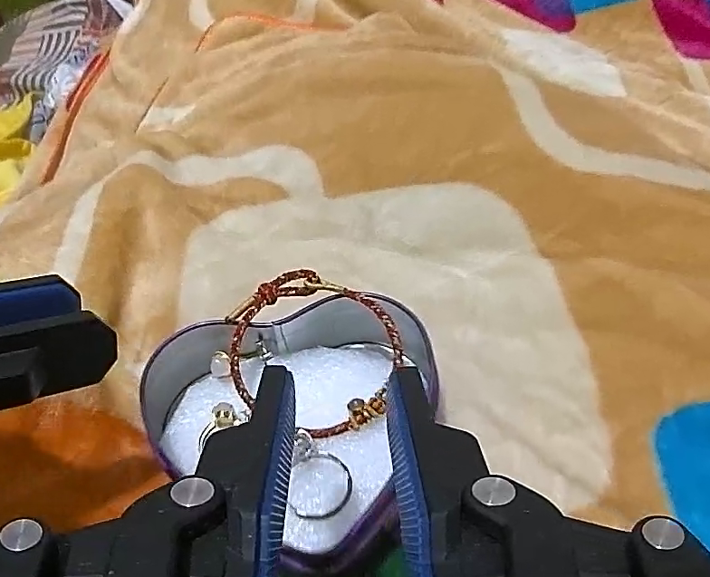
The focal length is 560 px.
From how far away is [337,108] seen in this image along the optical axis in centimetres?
29.7

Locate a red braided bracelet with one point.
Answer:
(258,319)

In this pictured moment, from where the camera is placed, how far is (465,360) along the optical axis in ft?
0.699

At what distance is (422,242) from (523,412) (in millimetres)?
95

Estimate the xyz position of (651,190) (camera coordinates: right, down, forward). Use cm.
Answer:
(15.3, -4.8, 25.7)

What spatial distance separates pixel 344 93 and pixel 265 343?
16.7 cm

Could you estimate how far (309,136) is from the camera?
293 mm

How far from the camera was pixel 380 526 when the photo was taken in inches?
6.04

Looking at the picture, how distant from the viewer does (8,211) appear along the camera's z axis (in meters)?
0.351

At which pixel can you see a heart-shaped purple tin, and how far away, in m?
(160, 373), 0.188 m

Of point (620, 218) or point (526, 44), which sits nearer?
point (620, 218)

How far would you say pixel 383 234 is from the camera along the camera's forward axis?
0.261m

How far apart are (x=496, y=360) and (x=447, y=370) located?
0.76 inches

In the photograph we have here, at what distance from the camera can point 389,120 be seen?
0.288 meters

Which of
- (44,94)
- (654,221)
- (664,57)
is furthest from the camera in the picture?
(44,94)

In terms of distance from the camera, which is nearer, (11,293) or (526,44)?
(11,293)

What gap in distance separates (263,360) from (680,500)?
15.8 cm

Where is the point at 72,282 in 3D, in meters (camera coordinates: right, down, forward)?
(-0.135, -0.001, 0.245)

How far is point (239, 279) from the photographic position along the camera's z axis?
0.814 ft
